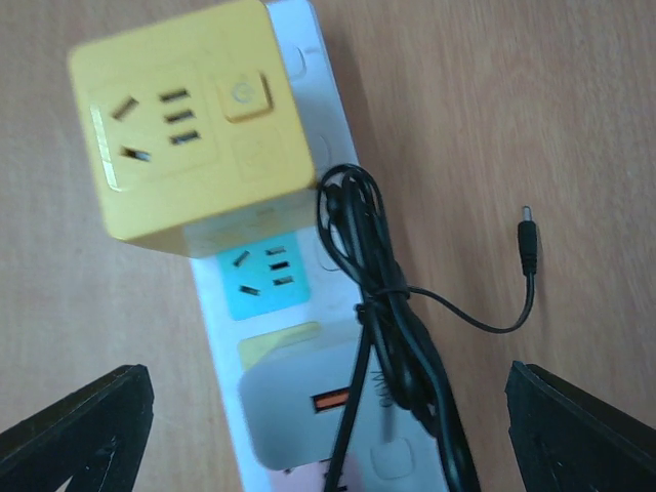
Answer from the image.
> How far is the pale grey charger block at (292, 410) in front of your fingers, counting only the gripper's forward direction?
0.6cm
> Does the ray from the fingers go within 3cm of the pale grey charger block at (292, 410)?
Yes
